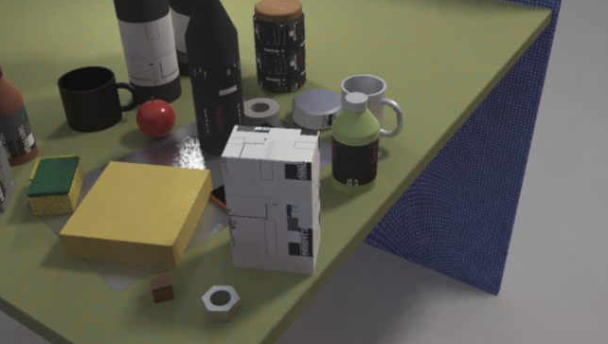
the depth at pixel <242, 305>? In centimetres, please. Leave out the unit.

77.3

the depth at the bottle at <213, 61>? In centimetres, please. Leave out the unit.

93.1

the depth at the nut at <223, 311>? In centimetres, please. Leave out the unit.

74.1

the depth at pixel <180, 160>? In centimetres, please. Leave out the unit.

101.7

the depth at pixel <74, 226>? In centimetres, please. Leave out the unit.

83.5

